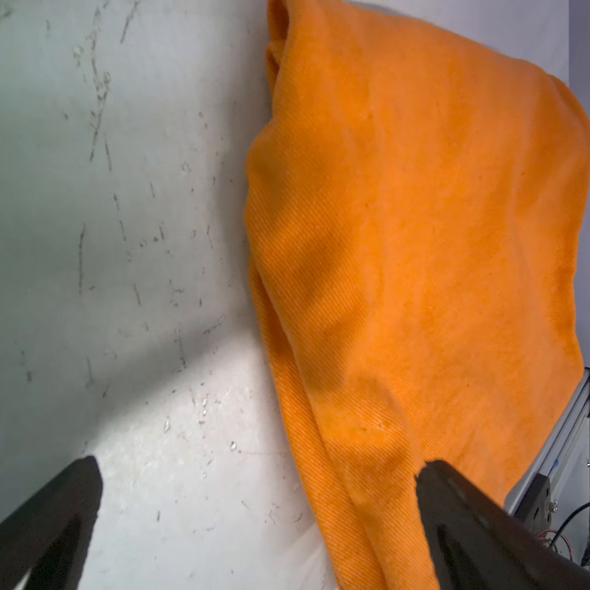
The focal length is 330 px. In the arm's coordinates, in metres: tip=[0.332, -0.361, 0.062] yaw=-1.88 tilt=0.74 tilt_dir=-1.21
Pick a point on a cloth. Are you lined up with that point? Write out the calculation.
Cloth: at (420, 156)
Spot straight below the gripper: (208, 428)
Error right in the image ≈ 0.093 m
Error up in the image ≈ 0.106 m
Image right, in the arm's axes = (cos(yaw), sin(yaw)) = (cos(-1.88), sin(-1.88)) = (-0.304, -0.953)
Image up, in the arm's axes = (-sin(yaw), cos(yaw)) = (0.953, -0.304)
Move = error right * image right + error up * image up = 0.093 * (-0.304, -0.953) + 0.106 * (0.953, -0.304) = (0.073, -0.121) m
Target = tip + move = (0.332, -0.361) + (0.073, -0.121) = (0.405, -0.482) m
Distance to move = sqrt(0.073^2 + (-0.121)^2) = 0.141 m
Lined up (within 0.02 m)? 0.141 >= 0.02, so no
